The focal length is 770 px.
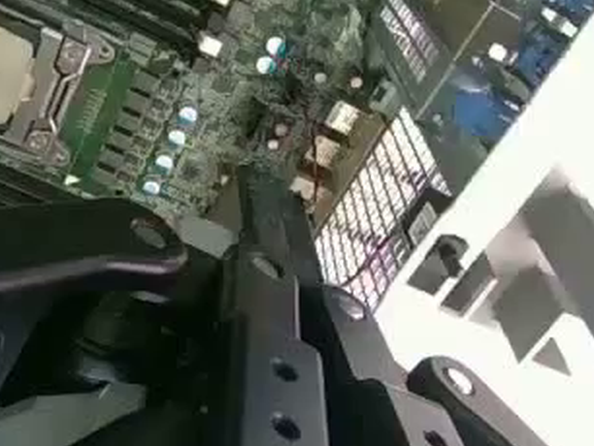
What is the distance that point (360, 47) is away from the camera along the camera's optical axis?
34.3 centimetres

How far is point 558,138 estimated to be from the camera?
0.203 metres

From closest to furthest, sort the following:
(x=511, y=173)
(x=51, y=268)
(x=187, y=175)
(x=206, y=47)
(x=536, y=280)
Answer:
(x=51, y=268) → (x=511, y=173) → (x=206, y=47) → (x=187, y=175) → (x=536, y=280)

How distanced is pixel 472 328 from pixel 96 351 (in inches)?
14.33

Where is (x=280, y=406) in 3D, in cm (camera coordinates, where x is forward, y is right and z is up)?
(8.8, -0.2, -2.1)

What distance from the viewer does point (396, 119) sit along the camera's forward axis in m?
0.315

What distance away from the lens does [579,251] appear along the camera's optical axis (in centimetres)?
37.3

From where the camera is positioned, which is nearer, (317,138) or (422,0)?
(422,0)

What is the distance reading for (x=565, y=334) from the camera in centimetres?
44.1

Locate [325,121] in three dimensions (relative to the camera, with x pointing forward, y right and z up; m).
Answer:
(0.342, 0.011, 0.044)

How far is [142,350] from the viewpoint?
11.2cm

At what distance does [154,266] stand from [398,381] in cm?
4.0

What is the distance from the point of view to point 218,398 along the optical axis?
3.50 inches

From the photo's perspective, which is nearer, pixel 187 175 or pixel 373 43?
pixel 373 43

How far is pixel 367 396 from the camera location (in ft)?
0.348

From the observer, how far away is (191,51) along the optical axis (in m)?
0.330

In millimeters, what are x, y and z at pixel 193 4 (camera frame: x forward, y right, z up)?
(323, -44, 91)

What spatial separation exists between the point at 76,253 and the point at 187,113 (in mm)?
248

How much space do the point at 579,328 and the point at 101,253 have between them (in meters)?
0.386

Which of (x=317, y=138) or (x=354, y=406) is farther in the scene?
(x=317, y=138)

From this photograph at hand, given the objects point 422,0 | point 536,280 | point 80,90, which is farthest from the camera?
point 536,280

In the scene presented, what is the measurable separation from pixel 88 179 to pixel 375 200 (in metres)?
0.147

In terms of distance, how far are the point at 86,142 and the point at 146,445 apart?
290 mm
